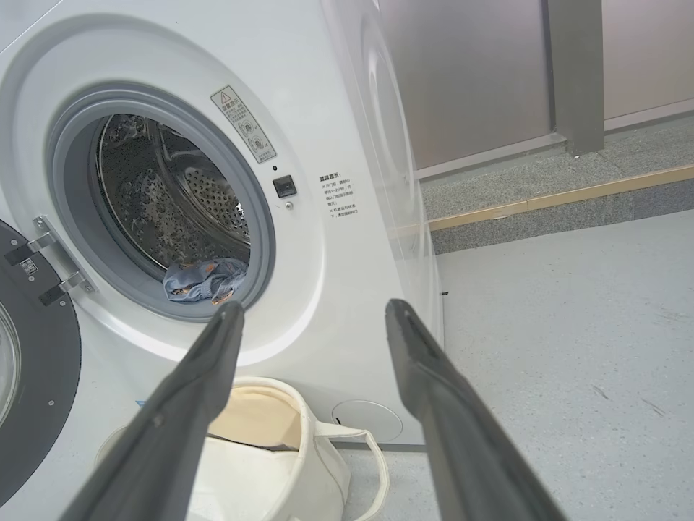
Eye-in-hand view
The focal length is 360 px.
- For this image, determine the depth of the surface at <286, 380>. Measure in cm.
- About 54.5 cm.
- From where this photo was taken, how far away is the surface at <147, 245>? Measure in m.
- The surface at <147, 245> sits about 0.618 m away.
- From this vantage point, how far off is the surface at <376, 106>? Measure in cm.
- Somewhere near 43.1 cm.
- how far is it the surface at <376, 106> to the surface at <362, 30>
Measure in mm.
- Looks like 92 mm.
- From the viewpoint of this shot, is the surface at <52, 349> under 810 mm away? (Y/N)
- Y.
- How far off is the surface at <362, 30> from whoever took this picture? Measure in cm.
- It's 42.4 cm away.
